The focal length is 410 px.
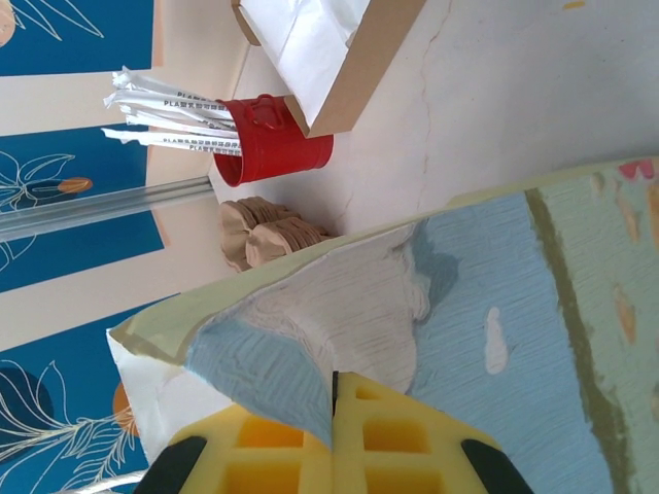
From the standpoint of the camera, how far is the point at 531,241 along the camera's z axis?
0.162 meters

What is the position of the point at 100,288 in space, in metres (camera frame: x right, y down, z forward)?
(-0.467, 0.086, 0.827)

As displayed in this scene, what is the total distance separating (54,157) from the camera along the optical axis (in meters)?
0.679

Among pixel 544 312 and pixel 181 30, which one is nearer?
pixel 544 312

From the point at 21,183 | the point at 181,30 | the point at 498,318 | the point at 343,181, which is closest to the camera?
the point at 498,318

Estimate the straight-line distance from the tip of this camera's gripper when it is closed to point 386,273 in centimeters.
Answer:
4.2

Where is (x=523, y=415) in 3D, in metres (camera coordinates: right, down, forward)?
(0.075, 0.065, 0.154)

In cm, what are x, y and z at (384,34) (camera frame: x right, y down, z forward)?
(4.6, -17.3, 32.7)

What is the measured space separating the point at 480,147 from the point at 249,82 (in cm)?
42.7

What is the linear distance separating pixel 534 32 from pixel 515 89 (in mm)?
35

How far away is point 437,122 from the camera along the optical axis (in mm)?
338

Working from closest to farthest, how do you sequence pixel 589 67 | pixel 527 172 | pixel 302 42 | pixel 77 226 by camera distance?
pixel 589 67, pixel 527 172, pixel 302 42, pixel 77 226

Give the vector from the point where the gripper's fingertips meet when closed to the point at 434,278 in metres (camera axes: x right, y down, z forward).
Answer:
(0.034, -0.023, 0.042)

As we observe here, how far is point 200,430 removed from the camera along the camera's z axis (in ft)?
0.215

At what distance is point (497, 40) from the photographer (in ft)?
0.906

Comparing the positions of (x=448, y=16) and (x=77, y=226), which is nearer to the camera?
(x=448, y=16)

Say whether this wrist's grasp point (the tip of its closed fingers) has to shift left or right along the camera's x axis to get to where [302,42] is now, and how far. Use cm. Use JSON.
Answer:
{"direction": "left", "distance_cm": 2.6}

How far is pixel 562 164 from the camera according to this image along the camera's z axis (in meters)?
0.262

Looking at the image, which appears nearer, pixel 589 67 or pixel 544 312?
pixel 544 312

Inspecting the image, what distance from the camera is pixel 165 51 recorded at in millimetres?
565

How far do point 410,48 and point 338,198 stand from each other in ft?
0.650

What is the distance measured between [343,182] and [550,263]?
0.330 m

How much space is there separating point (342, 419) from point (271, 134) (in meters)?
0.389

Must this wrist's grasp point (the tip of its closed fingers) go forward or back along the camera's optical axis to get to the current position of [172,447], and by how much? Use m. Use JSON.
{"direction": "back", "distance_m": 0.033}

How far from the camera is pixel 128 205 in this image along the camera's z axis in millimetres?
893

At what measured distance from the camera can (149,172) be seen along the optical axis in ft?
2.805

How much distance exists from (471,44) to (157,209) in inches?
31.92
